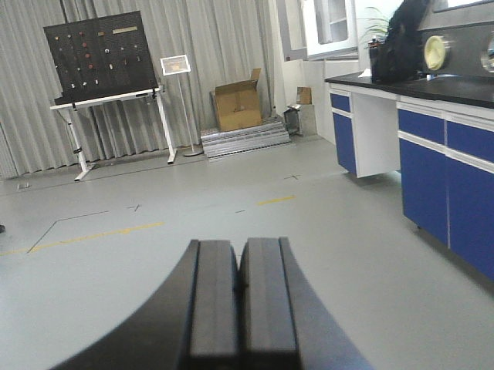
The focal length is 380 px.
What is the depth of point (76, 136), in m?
4.382
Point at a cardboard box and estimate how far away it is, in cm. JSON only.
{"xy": [235, 99], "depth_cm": 432.1}
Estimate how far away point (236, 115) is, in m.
4.364
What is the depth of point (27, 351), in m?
1.587
